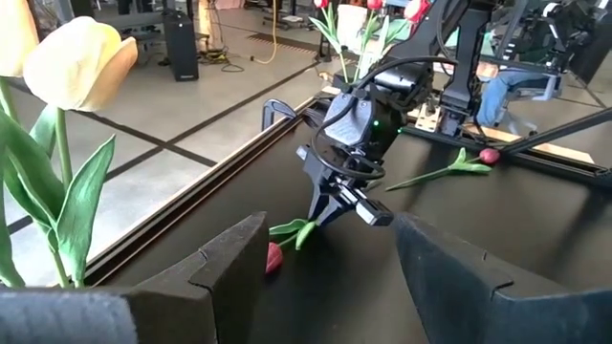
Q: Would the green stem at (60, 125) be cut away before the middle if you cropped the photo bit by bit from its left side?
A: Yes.
Q: A vertical line starts at the photo's centre and slides sideways. To cross the green stem at (60, 125) before reaching a side edge, which way should it slide, right or left?
A: Left.
